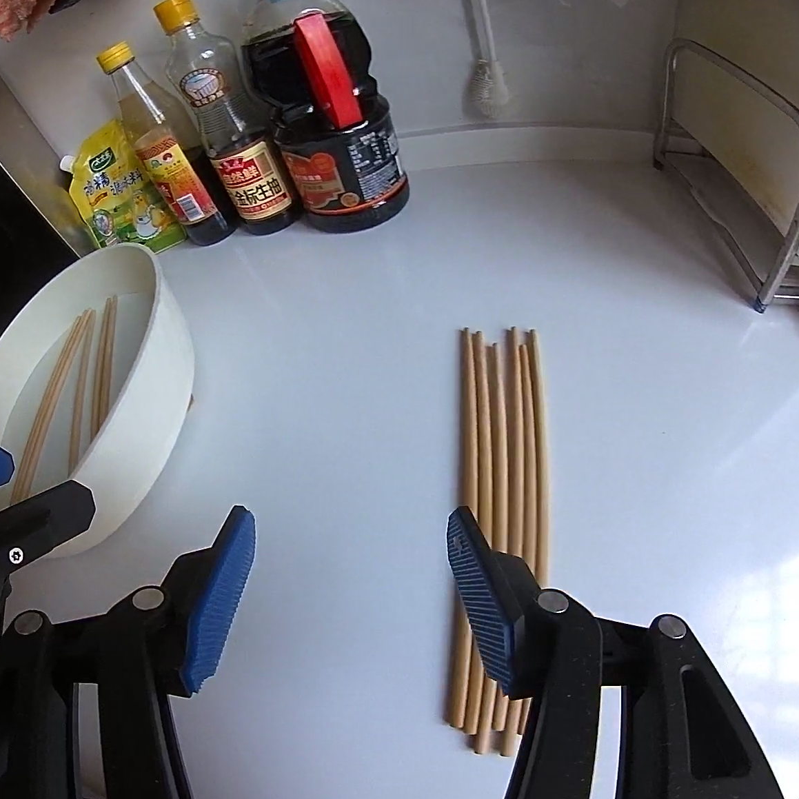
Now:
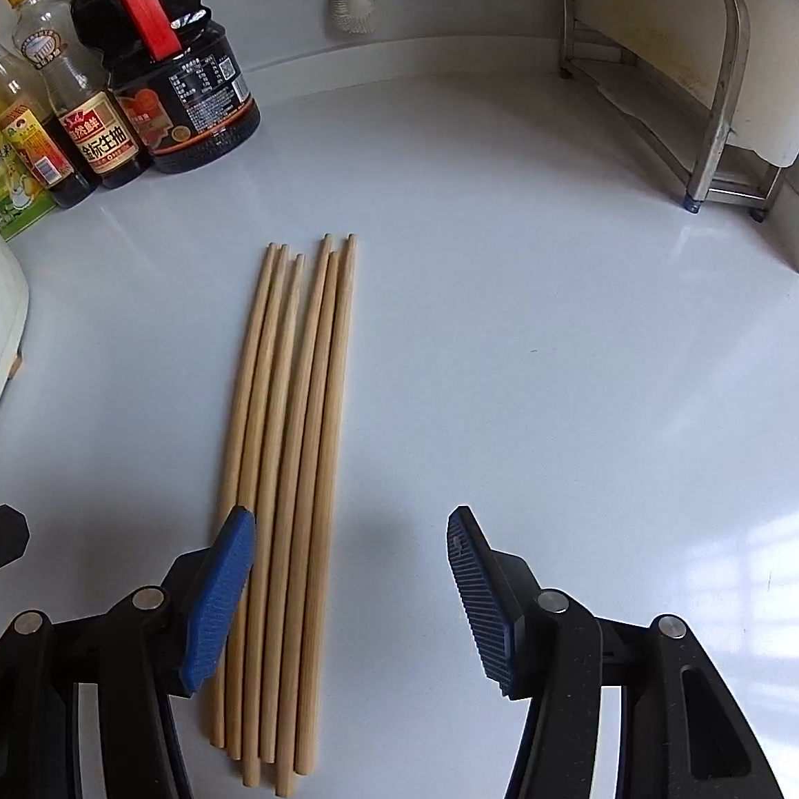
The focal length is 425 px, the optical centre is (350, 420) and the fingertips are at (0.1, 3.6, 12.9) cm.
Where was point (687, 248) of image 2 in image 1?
[750, 339]
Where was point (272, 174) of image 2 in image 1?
[417, 248]
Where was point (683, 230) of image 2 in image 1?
[750, 326]
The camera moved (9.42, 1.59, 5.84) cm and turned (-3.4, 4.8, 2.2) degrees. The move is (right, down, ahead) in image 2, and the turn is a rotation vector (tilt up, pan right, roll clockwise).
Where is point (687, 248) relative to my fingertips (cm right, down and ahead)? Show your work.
In image 1: (750, 339)
Lens distortion: too large to triangulate
Estimated depth: about 16.5 cm
Right of the camera: about 18.7 cm
Down from the camera: about -9.6 cm
From the fingertips = (right, down, depth) - fingertips = (18.7, -9.6, 16.5) - (0.1, 3.6, 12.9) = (18.6, -13.2, 3.6) cm
If I closed now, would that point be between the fingertips? no
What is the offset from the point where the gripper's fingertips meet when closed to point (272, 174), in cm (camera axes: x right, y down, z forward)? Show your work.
In image 1: (417, 248)
Lens distortion: too large to triangulate
Estimated depth: about 25.0 cm
Right of the camera: about -5.3 cm
Down from the camera: about -16.7 cm
From the fingertips = (right, down, depth) - fingertips = (-5.3, -16.7, 25.0) - (0.1, 3.6, 12.9) = (-5.4, -20.3, 12.1) cm
If I closed now, would that point be between the fingertips? no
